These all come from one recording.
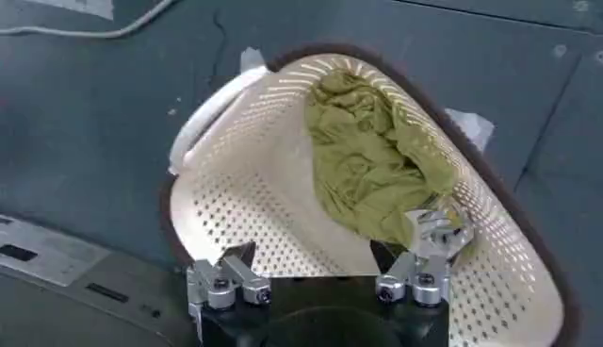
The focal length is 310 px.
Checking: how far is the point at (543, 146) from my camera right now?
30.6 cm
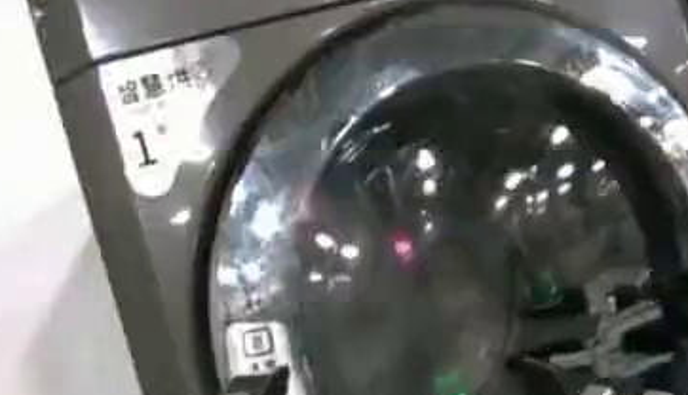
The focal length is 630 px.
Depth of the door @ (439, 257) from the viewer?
58.5 cm
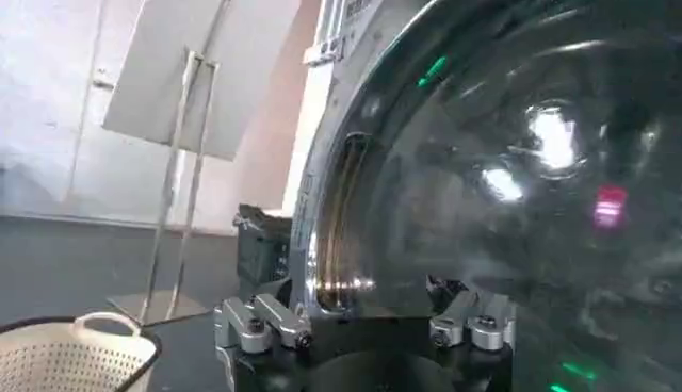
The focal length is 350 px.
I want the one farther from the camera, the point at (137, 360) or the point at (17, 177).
The point at (17, 177)
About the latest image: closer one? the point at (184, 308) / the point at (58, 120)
The point at (184, 308)
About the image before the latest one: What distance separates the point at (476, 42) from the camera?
57.1 cm
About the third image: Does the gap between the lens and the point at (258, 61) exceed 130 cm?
Yes
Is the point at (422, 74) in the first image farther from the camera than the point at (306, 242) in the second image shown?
No
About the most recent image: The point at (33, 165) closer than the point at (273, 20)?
No
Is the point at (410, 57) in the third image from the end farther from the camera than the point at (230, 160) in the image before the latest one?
No
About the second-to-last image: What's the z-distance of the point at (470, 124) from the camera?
59.8 cm
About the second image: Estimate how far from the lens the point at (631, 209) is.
62.3 cm
